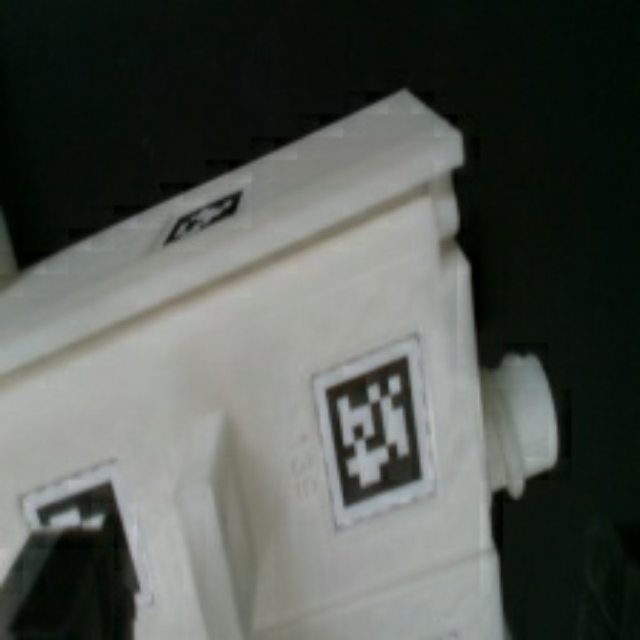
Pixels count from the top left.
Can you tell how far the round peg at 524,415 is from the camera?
13.0 cm
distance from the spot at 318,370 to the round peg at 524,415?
6.5 cm
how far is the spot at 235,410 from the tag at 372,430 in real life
3.3 cm
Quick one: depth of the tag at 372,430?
10.8 cm
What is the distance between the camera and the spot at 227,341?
10.2 cm
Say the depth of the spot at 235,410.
10.6 cm
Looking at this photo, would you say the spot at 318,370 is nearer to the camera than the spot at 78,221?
yes
